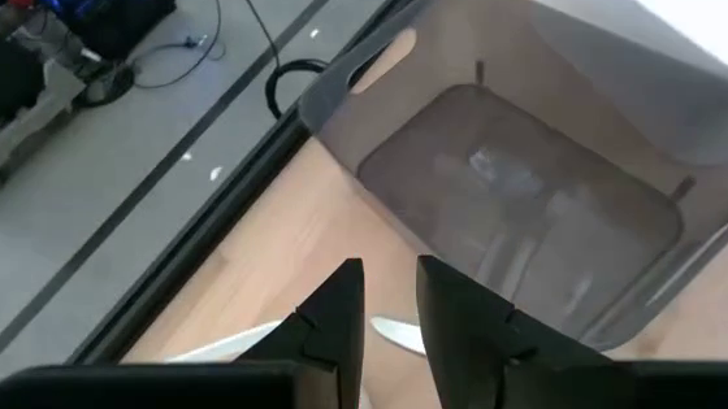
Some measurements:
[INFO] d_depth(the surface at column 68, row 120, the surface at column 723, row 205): 1595mm
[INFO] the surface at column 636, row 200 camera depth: 243mm
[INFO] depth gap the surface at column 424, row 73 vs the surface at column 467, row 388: 215mm
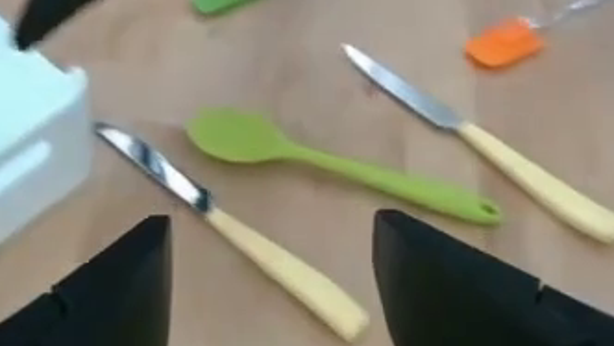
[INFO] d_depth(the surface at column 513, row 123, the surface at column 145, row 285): 354mm
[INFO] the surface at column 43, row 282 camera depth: 327mm
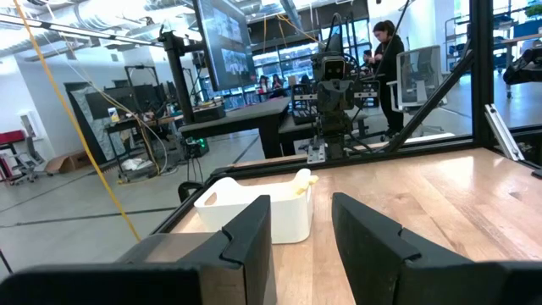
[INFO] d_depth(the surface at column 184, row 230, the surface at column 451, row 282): 514mm
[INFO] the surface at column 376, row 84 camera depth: 591mm
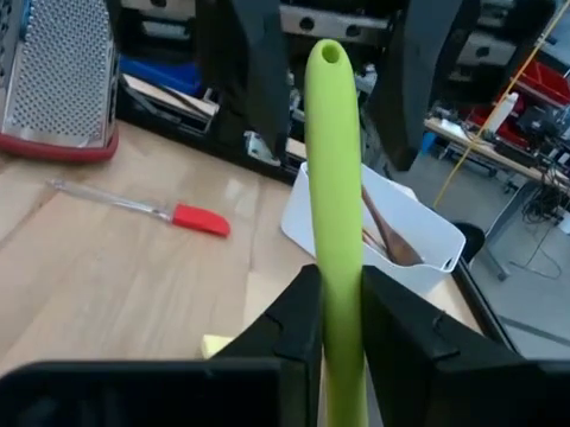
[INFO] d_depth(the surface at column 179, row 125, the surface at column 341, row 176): 424mm
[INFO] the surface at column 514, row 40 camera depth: 166mm
